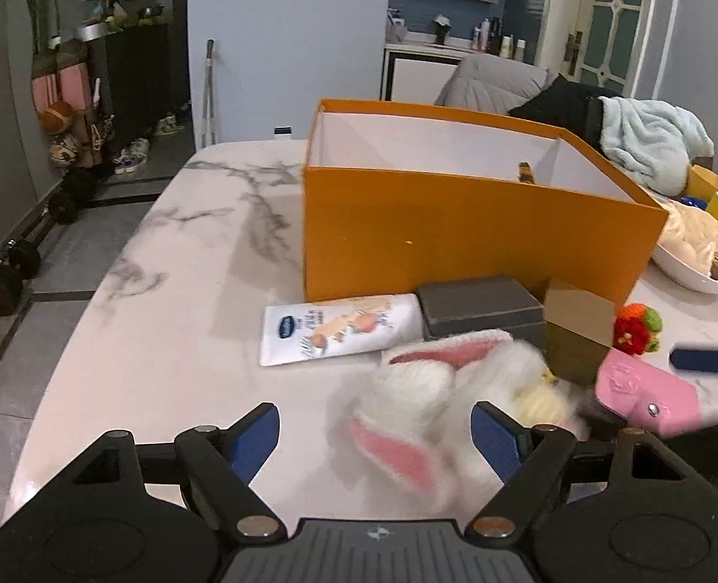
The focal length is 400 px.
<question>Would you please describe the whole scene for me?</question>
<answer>A white marble-patterned table stands in a home, with a large open box and several smaller items, including a soft toy, on top of it. Behind it are a grey chair with dark and pale blue fabric on it, a counter with bottles and a door with glass panes. On the left, shoes and dumbbells rest on a grey tiled floor, and black gripper parts fill the bottom of the view.</answer>
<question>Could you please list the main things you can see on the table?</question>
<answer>On the table there are an open orange box, a white tube, a dark grey box, a small brown box, a white plush toy with pink inner ears, a pink pouch, a red and green fuzzy item and a bowl.</answer>
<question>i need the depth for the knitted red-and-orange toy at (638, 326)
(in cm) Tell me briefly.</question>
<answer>I'd say 25.9 centimetres.</answer>
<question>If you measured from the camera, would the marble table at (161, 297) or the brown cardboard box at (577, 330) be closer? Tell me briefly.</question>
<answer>The closer one is the brown cardboard box.</answer>
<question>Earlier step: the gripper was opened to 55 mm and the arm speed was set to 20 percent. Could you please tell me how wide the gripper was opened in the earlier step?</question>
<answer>The gripper was opened to 55 mm.</answer>
